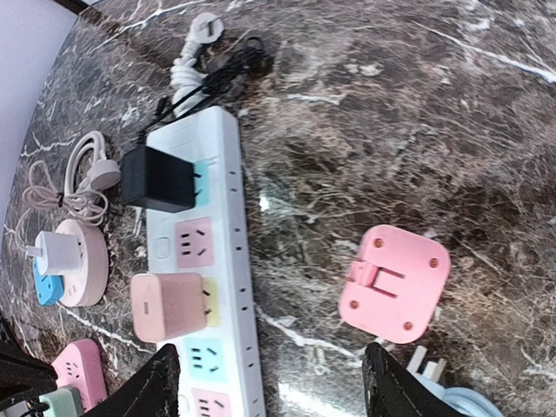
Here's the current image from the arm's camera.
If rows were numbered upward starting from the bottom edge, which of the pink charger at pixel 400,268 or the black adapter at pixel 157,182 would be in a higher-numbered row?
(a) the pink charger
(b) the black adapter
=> b
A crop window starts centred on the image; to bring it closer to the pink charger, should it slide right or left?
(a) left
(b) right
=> b
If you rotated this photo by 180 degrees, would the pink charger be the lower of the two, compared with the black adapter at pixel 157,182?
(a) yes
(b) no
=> b
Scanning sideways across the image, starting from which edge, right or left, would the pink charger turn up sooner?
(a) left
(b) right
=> b
